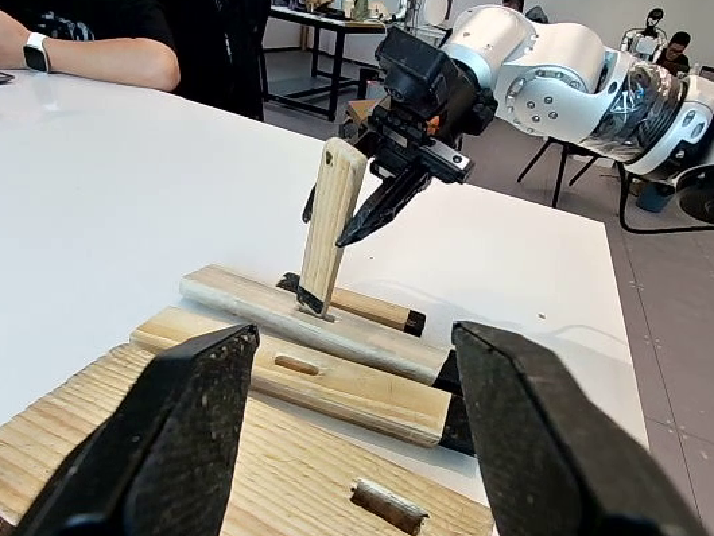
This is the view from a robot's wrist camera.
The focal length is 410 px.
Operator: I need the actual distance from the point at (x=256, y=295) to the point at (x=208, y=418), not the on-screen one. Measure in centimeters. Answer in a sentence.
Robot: That's roughly 24.7 cm.
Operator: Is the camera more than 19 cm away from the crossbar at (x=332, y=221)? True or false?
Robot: True.
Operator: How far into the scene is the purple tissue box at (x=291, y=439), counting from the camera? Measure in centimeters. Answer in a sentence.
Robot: There isn't a purple tissue box in this view.
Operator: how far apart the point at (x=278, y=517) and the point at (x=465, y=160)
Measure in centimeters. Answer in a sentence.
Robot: I'd say 23.2 cm.
